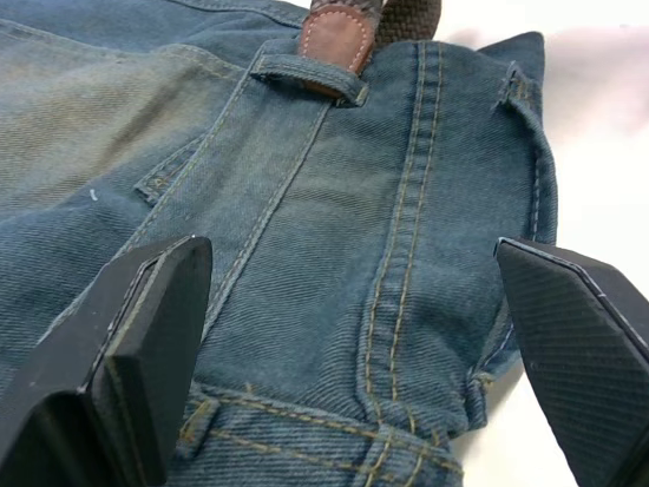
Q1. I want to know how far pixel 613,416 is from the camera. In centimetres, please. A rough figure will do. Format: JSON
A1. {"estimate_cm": 7}

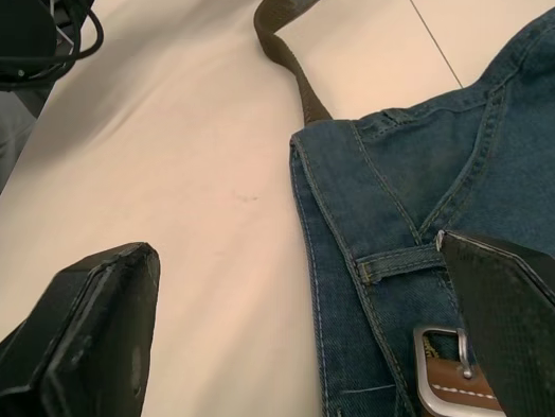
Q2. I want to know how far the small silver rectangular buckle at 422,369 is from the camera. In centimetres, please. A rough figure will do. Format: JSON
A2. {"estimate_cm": 15}

